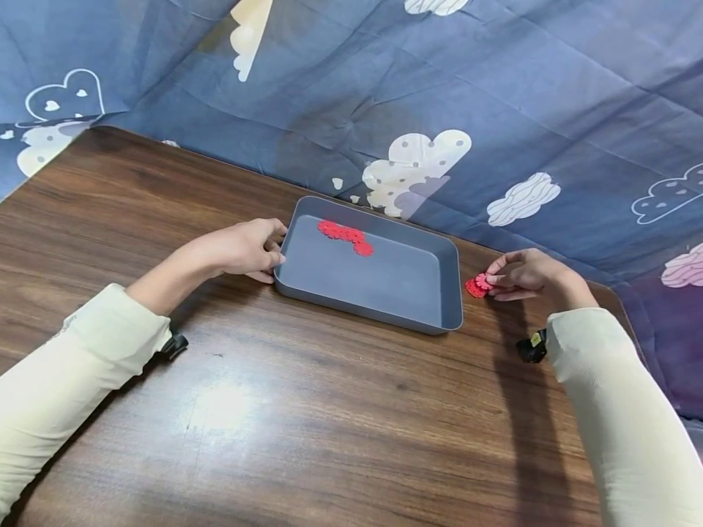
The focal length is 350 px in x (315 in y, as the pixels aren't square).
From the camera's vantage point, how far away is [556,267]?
462 millimetres

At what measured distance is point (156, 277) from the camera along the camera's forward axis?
300 mm

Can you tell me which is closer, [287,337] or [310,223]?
[287,337]

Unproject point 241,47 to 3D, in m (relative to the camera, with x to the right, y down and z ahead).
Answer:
(-0.137, -0.300, 0.427)

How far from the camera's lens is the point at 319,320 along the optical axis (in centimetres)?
46.0

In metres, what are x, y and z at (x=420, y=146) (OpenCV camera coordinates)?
(0.097, -0.185, 0.504)

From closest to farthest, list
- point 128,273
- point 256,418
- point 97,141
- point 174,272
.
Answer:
point 174,272 < point 256,418 < point 128,273 < point 97,141

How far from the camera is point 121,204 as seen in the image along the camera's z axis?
0.46 metres

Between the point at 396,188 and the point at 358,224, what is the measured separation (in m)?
0.09

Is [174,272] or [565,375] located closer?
[174,272]

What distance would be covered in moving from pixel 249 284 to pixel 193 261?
5.65 inches

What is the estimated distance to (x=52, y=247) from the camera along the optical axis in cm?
39.3

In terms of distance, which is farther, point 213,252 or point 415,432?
point 415,432

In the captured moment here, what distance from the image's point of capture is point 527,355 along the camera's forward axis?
1.480 ft

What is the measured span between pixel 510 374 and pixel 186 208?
53.6 centimetres

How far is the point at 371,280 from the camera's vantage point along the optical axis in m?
0.51

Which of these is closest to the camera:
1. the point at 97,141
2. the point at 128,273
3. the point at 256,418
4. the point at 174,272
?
the point at 174,272

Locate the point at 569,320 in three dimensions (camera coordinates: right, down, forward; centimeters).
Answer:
(24.0, 7.0, 40.3)

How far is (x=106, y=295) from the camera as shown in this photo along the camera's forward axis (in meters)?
0.29

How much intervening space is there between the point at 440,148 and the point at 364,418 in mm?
403

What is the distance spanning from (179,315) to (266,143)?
12.62 inches

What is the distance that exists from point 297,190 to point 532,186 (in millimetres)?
365

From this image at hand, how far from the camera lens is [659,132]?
0.45 meters
